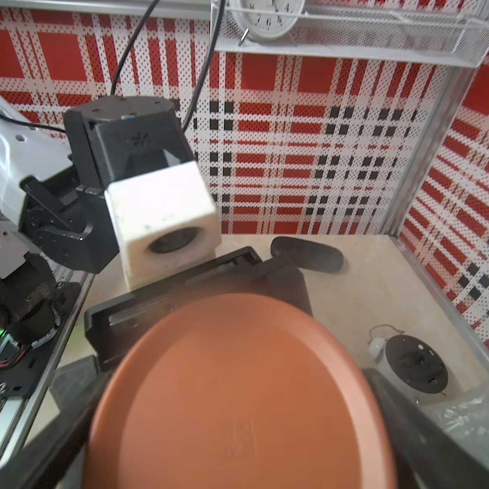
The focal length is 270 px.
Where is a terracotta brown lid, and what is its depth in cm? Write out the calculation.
Position in the image: (238, 401)
Endpoints: (106, 391), (371, 391)
Span in pixels = 371 - 106 = 265 px
Real span ≈ 8.0 cm
Depth = focal length · real span / span in pixels = 270 · 8.0 / 265 = 8.2 cm
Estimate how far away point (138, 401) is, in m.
0.082
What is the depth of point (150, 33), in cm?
48.4
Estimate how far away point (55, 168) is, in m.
0.221
